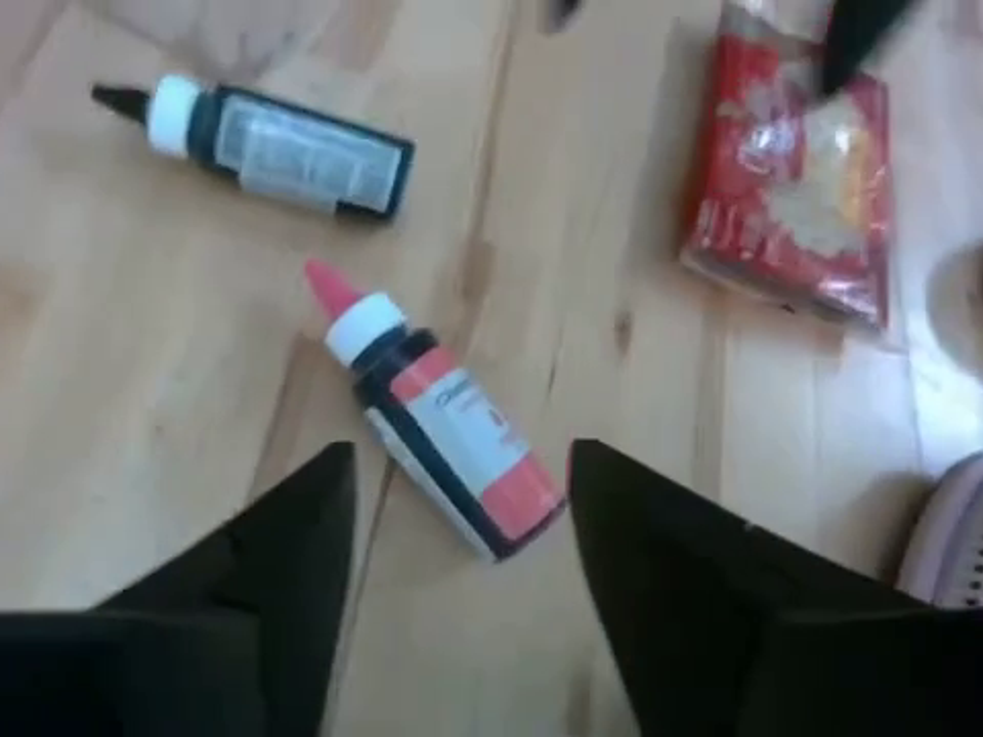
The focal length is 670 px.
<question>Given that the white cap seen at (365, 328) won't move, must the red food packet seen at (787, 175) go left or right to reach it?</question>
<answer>Left</answer>
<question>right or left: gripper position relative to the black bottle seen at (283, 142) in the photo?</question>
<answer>Right</answer>
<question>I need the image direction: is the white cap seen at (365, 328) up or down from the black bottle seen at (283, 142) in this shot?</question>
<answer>Down</answer>
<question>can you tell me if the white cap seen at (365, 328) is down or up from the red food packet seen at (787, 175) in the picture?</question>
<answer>Down</answer>
